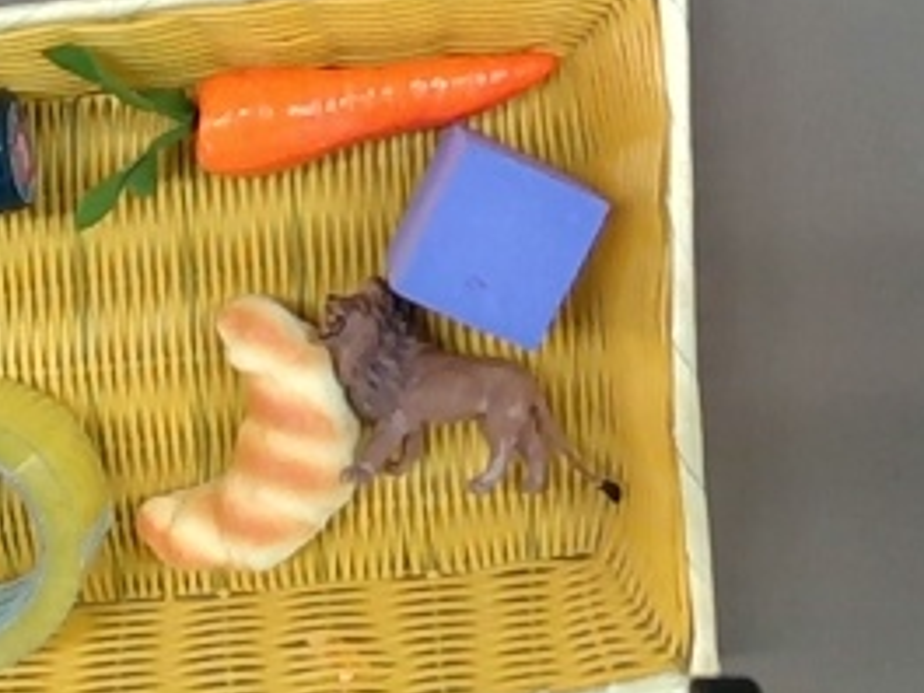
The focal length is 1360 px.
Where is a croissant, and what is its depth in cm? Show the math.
Position in the image: (285, 488)
Edge pixels: (219, 565), (314, 339)
Apparent size = sqrt((314 - 219)^2 + (565 - 339)^2) = 245 px
Physical size ≈ 9.9 cm
Distance = focal length * physical size / apparent size = 1360 * 9.9 / 245 = 55.0 cm
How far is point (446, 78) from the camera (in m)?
0.53
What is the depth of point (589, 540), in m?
0.56
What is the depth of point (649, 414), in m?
0.51
